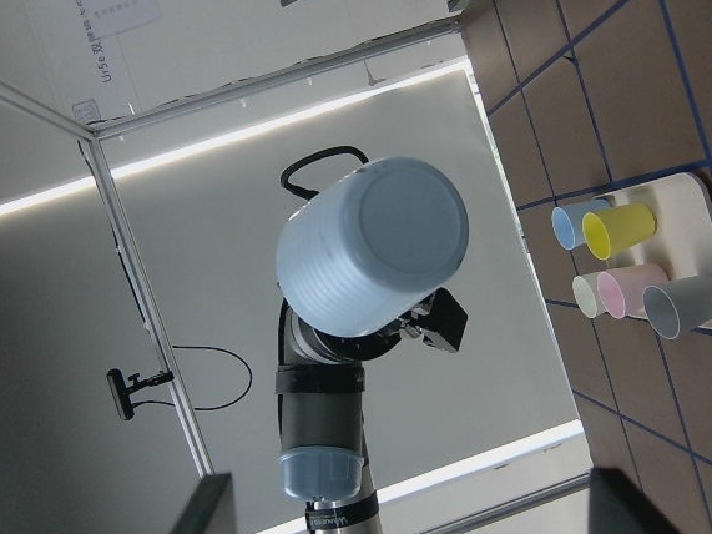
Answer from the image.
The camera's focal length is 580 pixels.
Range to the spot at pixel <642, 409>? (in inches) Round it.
43 in
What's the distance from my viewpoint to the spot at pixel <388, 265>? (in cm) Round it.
25 cm
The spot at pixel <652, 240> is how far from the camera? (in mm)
888 mm
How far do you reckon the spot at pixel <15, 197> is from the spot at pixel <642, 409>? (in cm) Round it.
246 cm
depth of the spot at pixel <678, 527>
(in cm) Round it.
110 cm
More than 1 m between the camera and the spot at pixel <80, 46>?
Yes
